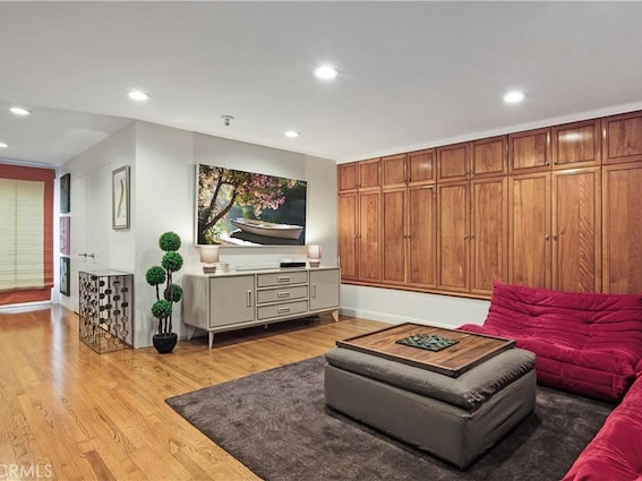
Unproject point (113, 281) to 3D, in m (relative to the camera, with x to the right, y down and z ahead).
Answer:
(-2.26, 0.44, 4.24)

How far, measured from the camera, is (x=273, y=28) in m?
2.31

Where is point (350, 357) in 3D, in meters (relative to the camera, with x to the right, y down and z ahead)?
(0.19, 0.77, 2.52)

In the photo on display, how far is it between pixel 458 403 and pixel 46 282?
23.3ft

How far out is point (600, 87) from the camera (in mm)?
3198

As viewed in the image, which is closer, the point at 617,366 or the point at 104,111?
the point at 617,366

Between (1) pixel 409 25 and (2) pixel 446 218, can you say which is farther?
(2) pixel 446 218

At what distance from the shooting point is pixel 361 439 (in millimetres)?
2239

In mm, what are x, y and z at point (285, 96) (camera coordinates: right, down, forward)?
(-311, -1279, 3419)

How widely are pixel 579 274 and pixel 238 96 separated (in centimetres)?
380

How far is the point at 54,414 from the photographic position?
2590 mm

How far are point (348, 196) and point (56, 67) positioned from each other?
4047 millimetres

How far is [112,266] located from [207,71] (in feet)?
9.55

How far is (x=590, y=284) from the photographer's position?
152 inches

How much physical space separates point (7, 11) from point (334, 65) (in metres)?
1.95

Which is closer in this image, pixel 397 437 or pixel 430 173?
pixel 397 437

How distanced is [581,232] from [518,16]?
264 centimetres

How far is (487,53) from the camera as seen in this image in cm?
262

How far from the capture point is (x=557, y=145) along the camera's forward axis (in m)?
4.06

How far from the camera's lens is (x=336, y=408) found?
8.44ft

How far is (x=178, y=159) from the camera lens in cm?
444

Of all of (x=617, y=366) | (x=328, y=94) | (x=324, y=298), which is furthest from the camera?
(x=324, y=298)

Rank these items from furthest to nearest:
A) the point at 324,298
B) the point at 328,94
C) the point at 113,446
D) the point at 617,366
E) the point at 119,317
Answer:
the point at 324,298 → the point at 119,317 → the point at 328,94 → the point at 617,366 → the point at 113,446
